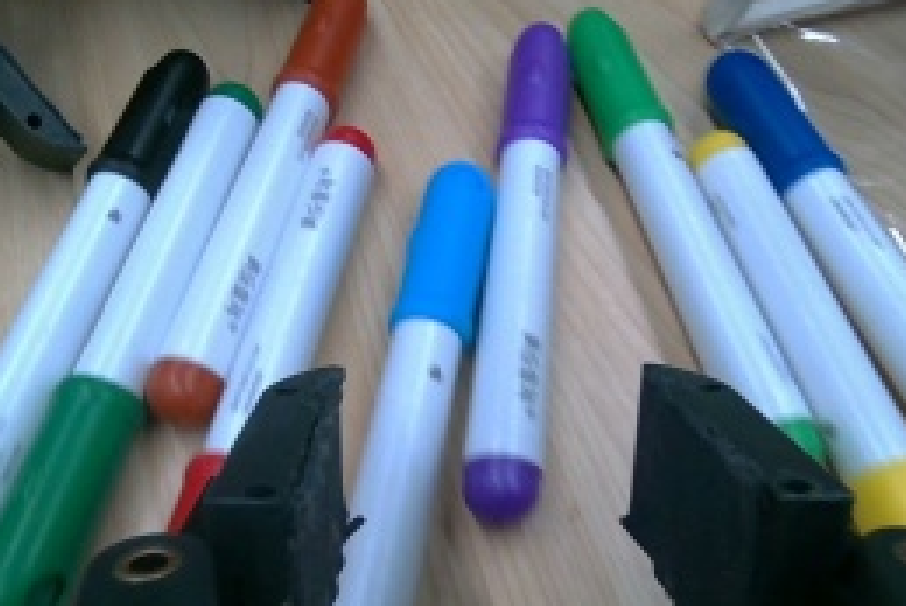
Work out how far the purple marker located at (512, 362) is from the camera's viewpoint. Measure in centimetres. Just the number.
14.8
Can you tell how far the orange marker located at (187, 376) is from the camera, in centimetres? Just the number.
14.7
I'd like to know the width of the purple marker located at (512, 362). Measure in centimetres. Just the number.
1.2
